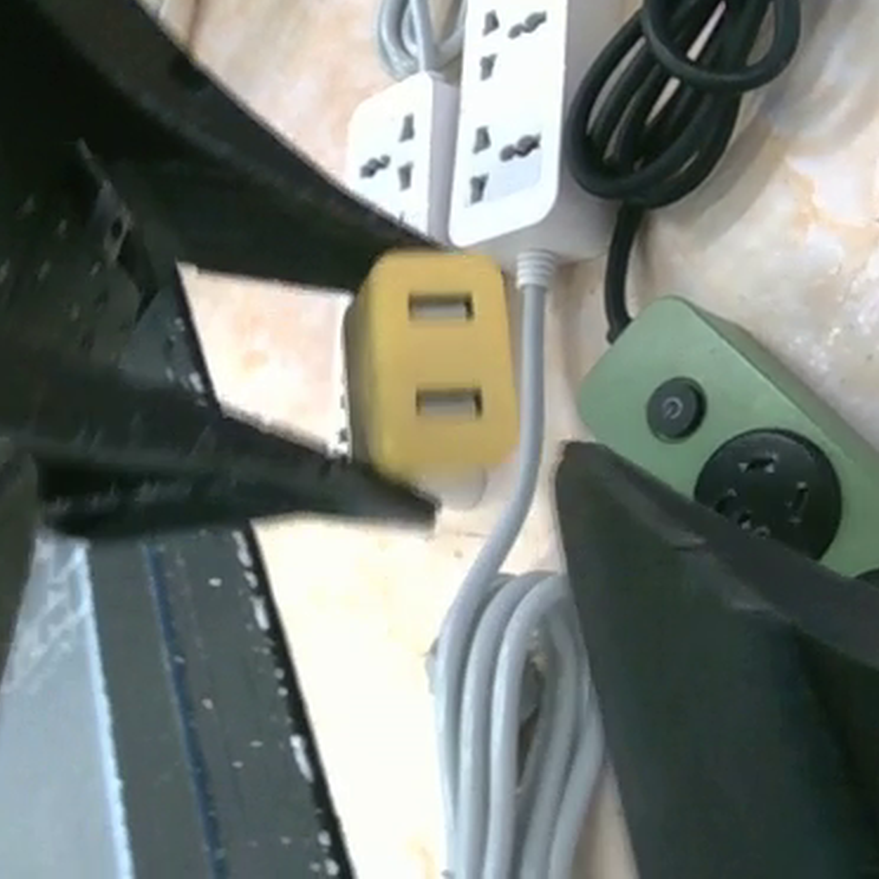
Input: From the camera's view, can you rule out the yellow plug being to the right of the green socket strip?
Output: yes
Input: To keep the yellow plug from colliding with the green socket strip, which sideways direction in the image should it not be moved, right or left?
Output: right
